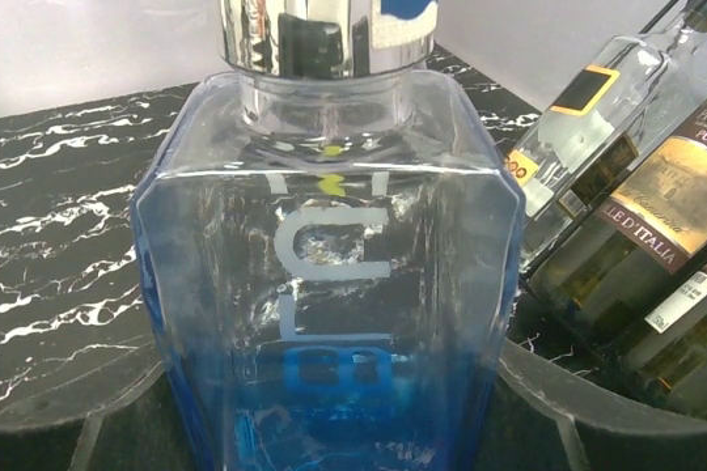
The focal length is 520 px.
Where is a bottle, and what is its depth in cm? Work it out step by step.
Position in the image: (329, 204)
Endpoints: (135, 240), (517, 240)
Apparent size = 517 - 135 = 382 px
True size: about 6.0 cm
Distance from the camera = focal length * true size / apparent size = 520 * 6.0 / 382 = 8.2 cm
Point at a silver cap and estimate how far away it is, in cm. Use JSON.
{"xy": [322, 1], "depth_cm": 7.0}
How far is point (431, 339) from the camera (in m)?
0.086
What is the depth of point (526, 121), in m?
0.659
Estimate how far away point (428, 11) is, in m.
0.076
